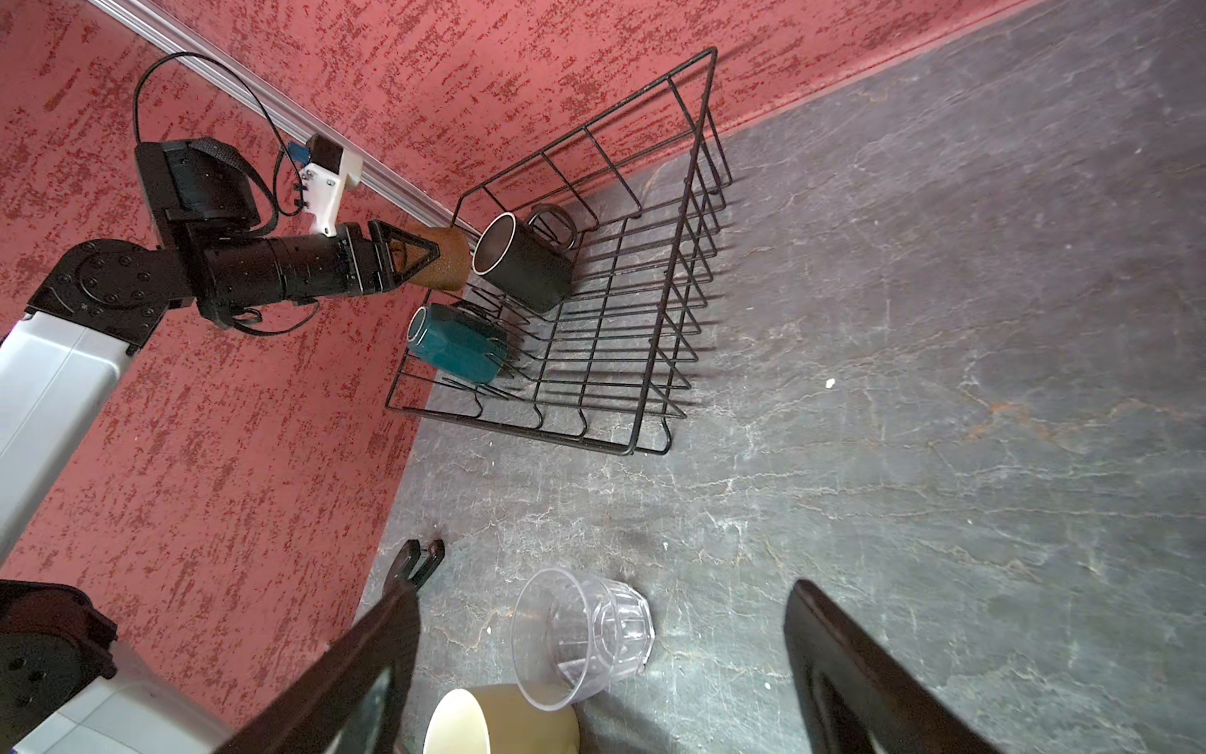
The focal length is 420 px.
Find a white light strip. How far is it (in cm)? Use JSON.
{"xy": [173, 43], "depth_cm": 56.8}
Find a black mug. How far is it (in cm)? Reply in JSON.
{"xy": [521, 262], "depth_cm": 49.7}
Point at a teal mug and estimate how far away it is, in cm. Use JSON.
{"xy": [454, 338], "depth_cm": 54.1}
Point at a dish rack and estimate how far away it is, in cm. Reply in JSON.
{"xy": [592, 375], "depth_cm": 49.9}
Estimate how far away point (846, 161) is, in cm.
37.6
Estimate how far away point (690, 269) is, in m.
0.412
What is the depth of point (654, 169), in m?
0.555
